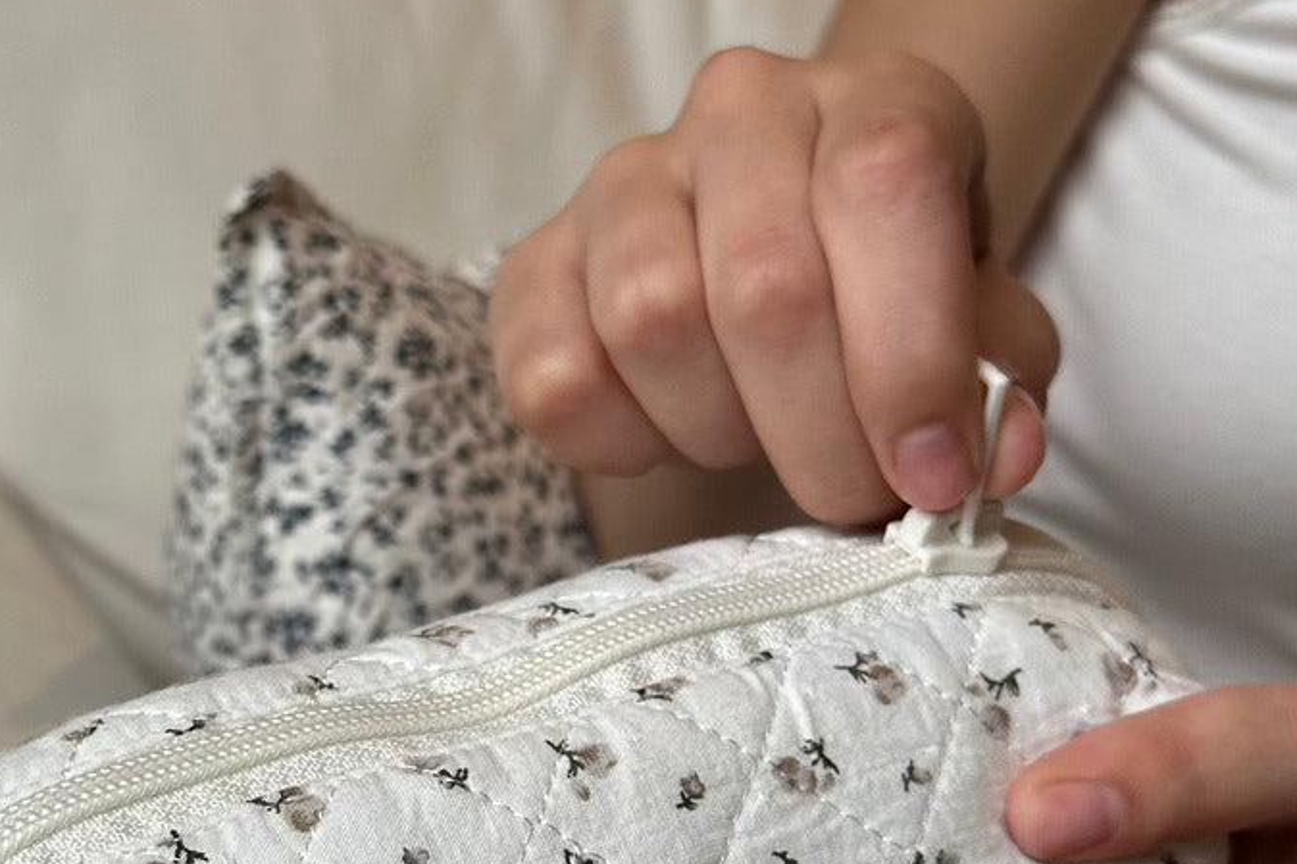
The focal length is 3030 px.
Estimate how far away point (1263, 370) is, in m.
0.51
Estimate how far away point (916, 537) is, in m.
0.38
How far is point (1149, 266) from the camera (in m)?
0.54
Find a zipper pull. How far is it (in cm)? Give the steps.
Position in the image: (963, 522)
Opposite edges: (938, 578), (1001, 370)
Apparent span = √((1001 - 938)² + (578 - 370)²) = 217 px
Physical span ≈ 2.7 cm
Distance = focal length · physical span / apparent span = 3030 · 2.7 / 217 = 37.7 cm
